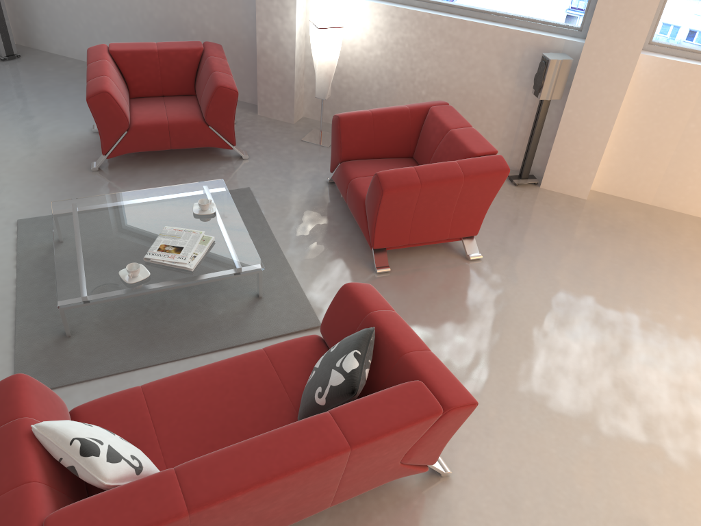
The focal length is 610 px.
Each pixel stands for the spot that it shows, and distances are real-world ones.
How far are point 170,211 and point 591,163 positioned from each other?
11.1 ft

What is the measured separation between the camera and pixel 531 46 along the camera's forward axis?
4.89 metres

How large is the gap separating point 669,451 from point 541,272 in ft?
4.95

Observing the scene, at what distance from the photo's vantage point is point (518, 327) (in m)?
3.86

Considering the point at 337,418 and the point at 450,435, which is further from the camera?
the point at 450,435

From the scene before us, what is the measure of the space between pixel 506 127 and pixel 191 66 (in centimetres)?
282

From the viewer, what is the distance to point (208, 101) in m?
4.91

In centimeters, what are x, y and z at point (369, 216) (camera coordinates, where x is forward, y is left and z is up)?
(409, -13, 32)

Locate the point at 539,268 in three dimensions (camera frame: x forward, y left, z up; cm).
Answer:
(437, -136, -4)

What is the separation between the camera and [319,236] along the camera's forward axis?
14.7ft

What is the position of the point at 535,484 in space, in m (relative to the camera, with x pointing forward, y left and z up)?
(2.98, -0.91, -1.09)

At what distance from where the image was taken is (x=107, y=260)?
362cm

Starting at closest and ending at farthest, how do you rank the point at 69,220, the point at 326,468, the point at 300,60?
the point at 326,468, the point at 69,220, the point at 300,60

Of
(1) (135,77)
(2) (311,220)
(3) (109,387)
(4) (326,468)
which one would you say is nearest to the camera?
(4) (326,468)

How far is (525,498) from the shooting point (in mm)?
2910

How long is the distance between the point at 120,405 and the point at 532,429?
81.9 inches

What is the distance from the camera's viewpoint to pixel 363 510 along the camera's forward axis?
2799 mm

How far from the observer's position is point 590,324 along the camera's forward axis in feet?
12.9

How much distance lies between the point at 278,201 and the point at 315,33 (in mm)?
1476

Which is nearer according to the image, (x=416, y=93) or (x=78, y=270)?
(x=78, y=270)

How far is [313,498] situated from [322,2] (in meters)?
3.89

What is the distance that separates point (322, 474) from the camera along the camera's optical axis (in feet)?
7.35

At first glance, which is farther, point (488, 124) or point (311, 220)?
point (488, 124)
